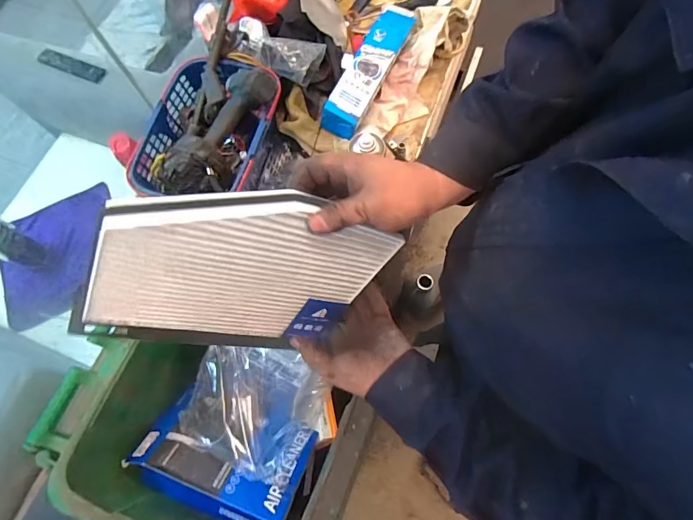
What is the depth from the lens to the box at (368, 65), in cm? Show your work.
Edges: (403, 8), (331, 134)
Physical size across the view ~ 29.4 cm
Apparent size = sqrt((403 - 331)**2 + (134 - 8)**2) = 145 px
Focal length ~ 420 px
Distance from the camera = focal length * physical size / apparent size = 420 * 29.4 / 145 = 85.2 cm
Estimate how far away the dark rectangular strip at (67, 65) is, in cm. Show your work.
Edges: (39, 54), (104, 77)
Physical size across the view ~ 16.7 cm
Apparent size = sqrt((104 - 39)**2 + (77 - 54)**2) = 69 px
Distance from the camera = focal length * physical size / apparent size = 420 * 16.7 / 69 = 101.7 cm
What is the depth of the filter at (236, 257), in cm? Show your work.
Edges: (92, 251), (398, 251)
Physical size across the view ~ 31.6 cm
Apparent size = 398 - 92 = 306 px
Distance from the camera = focal length * physical size / apparent size = 420 * 31.6 / 306 = 43.4 cm
